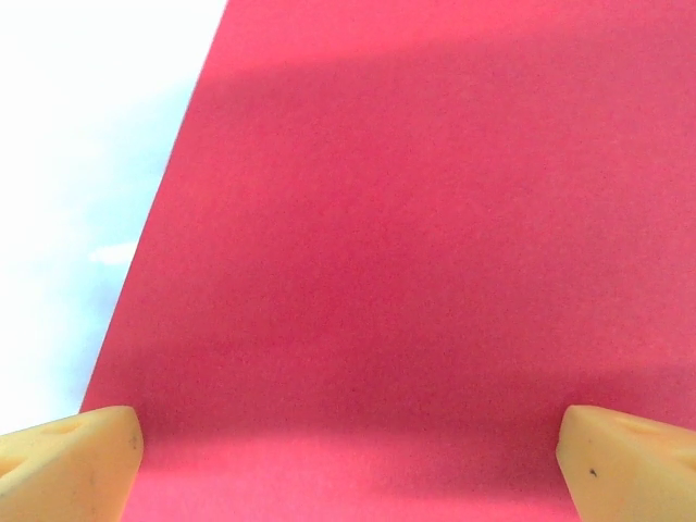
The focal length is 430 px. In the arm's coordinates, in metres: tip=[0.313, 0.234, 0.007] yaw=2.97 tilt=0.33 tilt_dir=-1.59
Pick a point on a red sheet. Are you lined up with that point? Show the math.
Red sheet: at (419, 241)
Where the gripper would land: (351, 427)
Offset right in the image ≈ 0.014 m
Offset up in the image ≈ 0.041 m
Image right, in the arm's axes = (cos(yaw), sin(yaw)) = (cos(2.97), sin(2.97)) = (-0.985, 0.171)
Image up, in the arm's axes = (-sin(yaw), cos(yaw)) = (-0.171, -0.985)
Move = offset right × image right + offset up × image up = 0.014 × (-0.985, 0.171) + 0.041 × (-0.171, -0.985) = (-0.021, -0.038) m
New position = tip + move = (0.313, 0.234) + (-0.021, -0.038) = (0.292, 0.196) m
Distance to move = √((-0.021)² + (-0.038)²) = 0.043 m
Lined up (within 0.02 m)? 0.043 ≥ 0.02, so no
